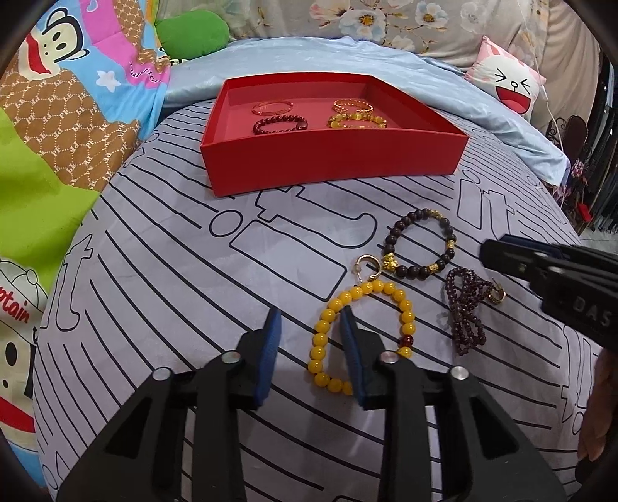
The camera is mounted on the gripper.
Let me check the distance from the gold earring at 369,268 to the red tray at 332,164. Answer in centimeters. Leave out the unit.
Answer:
8.8
What's the distance from my viewpoint to the gold earring at 369,268 (centimeters)? Leave out the unit.
Answer:
14.7
How much further from the camera does the blue blanket at 309,58 appear to be than the red tray at 332,164 (centimeters)? Leave out the unit.
Answer:
26.3
From where this photo was taken, how far away is the point at 478,250 (centimeters)? Leave out the unit.
Answer:
15.9
Report the depth value at the point at 275,386. Answer in centimeters. Leave out the unit.
Answer:
10.4
Does the point at 441,419 fall at a range of less than 2 cm from the camera? Answer yes or no.
Answer:
no
